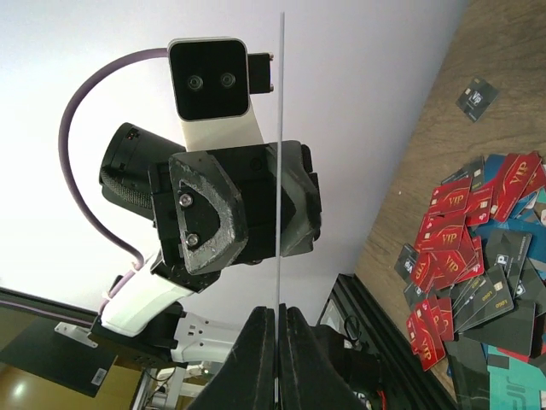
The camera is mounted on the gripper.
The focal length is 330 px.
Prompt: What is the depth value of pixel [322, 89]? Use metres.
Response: 0.735 metres

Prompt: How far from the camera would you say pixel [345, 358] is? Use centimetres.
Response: 52.3 centimetres

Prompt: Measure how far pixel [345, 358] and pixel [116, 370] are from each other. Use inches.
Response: 24.6 inches

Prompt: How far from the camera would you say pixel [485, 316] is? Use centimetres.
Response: 38.2 centimetres

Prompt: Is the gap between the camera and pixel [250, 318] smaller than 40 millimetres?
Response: nope

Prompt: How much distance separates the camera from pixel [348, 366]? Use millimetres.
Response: 517 millimetres

